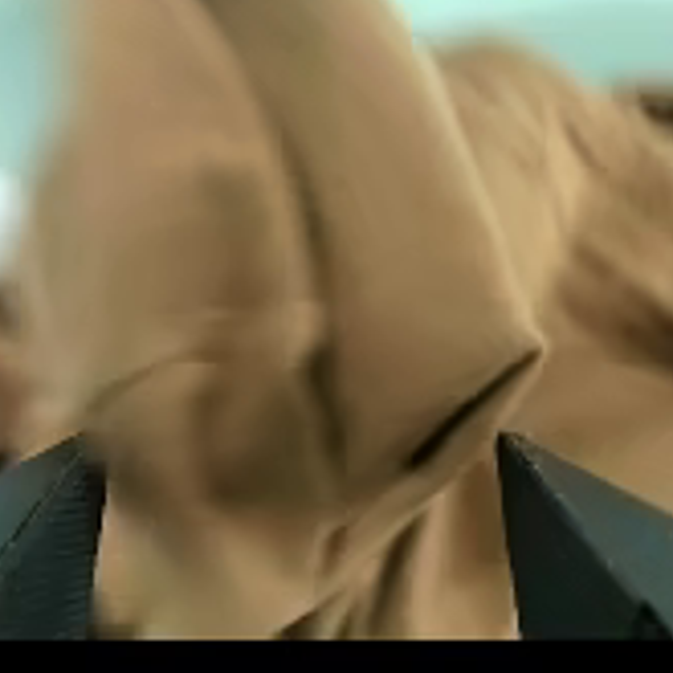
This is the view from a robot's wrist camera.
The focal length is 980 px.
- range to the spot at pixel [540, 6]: 29.7 cm
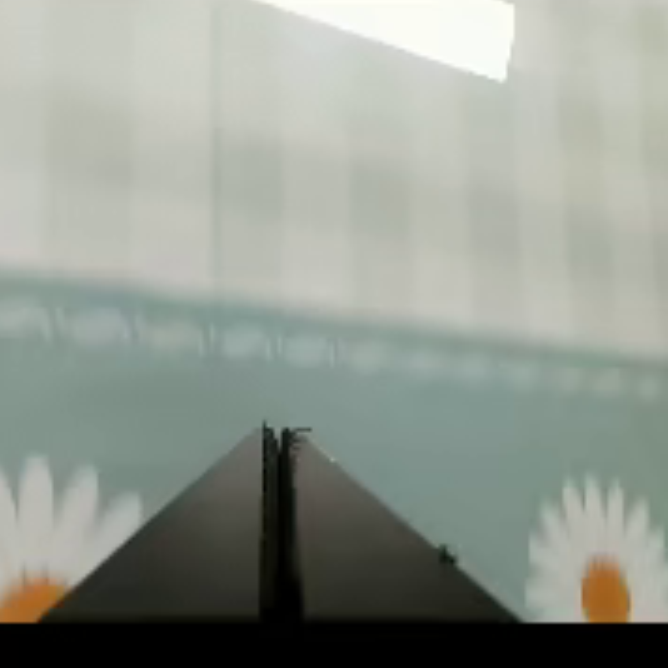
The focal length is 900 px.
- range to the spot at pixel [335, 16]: 47.1 cm
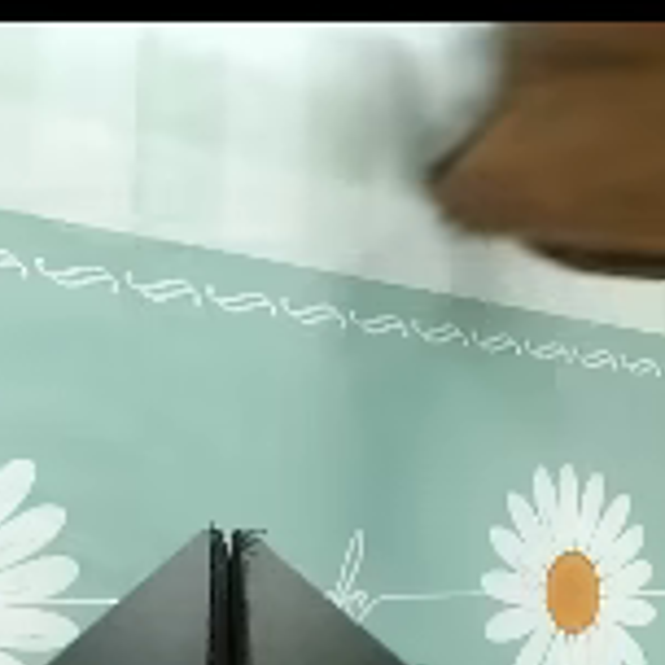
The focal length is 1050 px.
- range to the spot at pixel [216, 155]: 40.5 cm
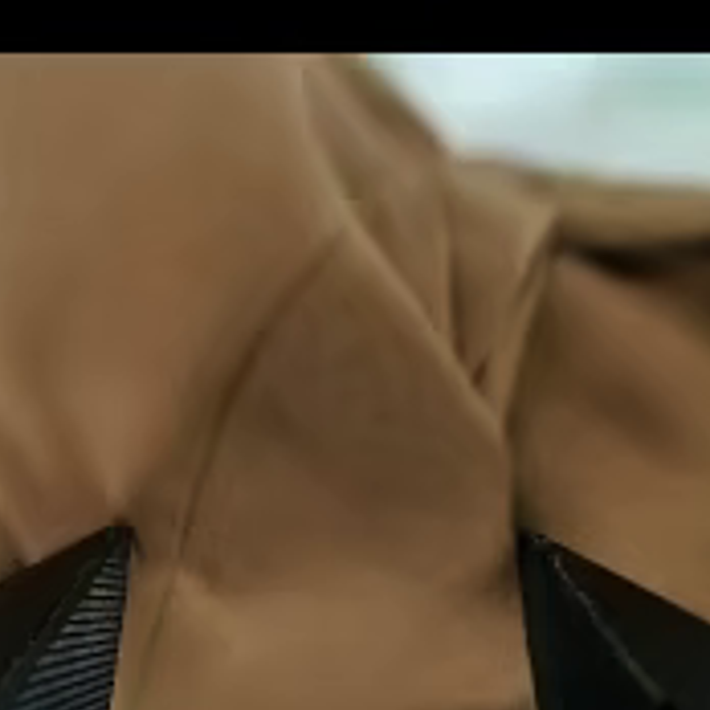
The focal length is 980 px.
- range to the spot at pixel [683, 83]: 21.0 cm
